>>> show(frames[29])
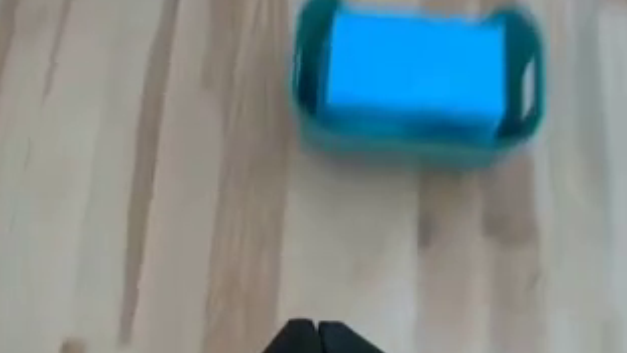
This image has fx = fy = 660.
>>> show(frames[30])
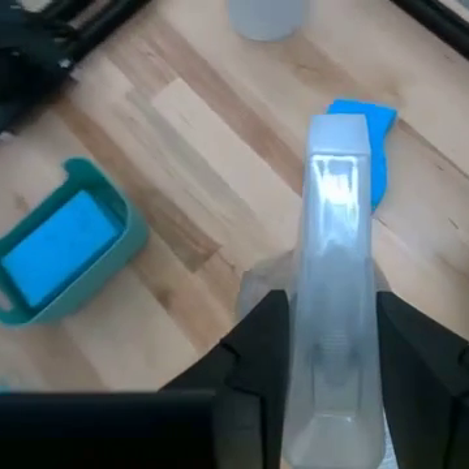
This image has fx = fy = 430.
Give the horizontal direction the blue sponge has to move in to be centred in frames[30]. Right
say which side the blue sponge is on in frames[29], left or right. Right
